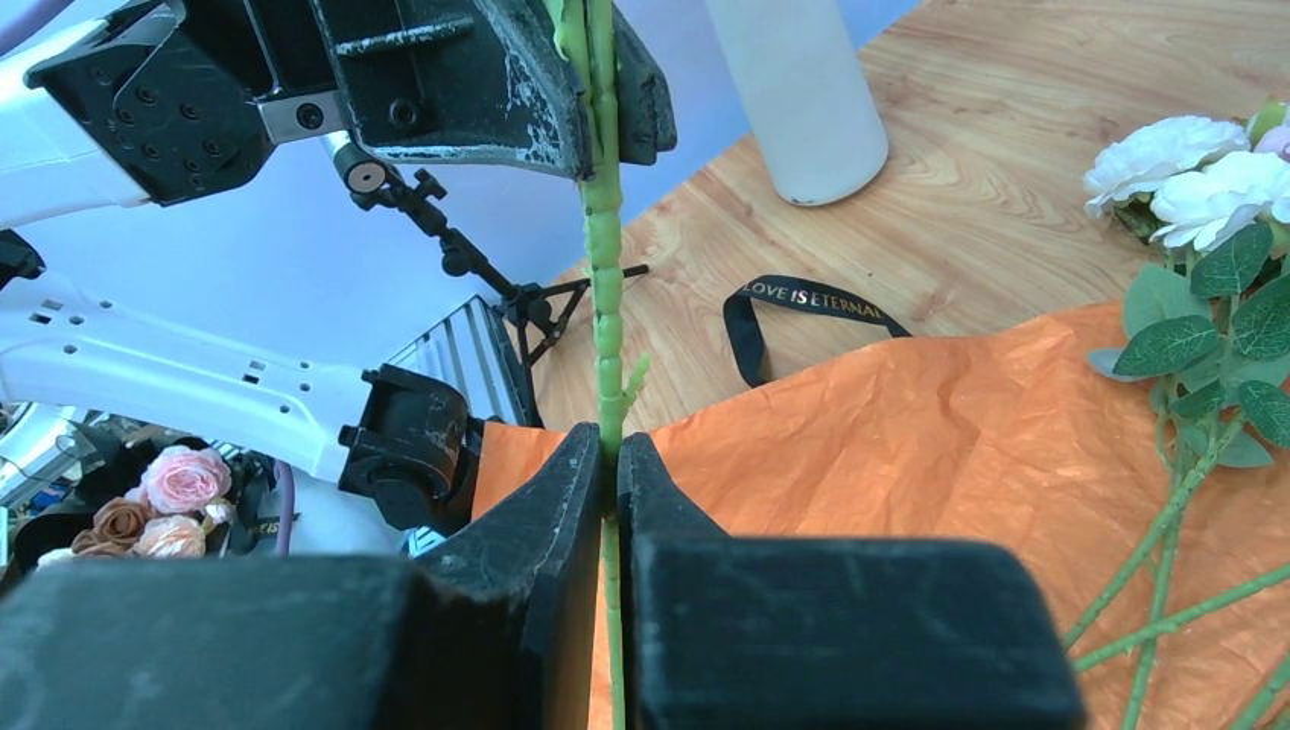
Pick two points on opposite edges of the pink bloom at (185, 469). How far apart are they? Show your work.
Real size ≈ 6.9 cm
Opposite edges: (185, 447), (185, 511)
Size in pixels = 511 - 447 = 64 px
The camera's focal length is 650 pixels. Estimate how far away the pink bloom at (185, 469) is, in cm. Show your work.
Distance from the camera = focal length · real size / size in pixels = 650 · 6.9 / 64 = 70.1 cm
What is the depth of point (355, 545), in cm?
58.9
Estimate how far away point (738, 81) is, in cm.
49.6
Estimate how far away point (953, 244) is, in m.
0.460
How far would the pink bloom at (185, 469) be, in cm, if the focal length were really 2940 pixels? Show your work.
Distance from the camera = focal length · real size / size in pixels = 2940 · 6.9 / 64 = 317.0 cm
